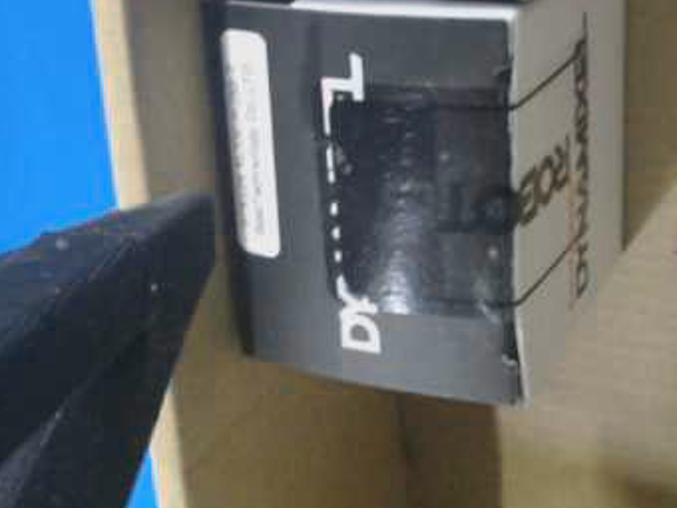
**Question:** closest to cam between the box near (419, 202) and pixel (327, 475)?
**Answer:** The box near (419, 202)

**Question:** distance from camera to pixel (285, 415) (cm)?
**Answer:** Around 22.5 cm

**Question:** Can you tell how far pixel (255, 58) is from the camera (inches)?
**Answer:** Around 7.2 in

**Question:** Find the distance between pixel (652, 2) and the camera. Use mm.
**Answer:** Around 209 mm

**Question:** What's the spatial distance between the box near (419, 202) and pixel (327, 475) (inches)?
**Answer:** Around 3.1 in

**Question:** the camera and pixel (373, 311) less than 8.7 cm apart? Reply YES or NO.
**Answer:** NO

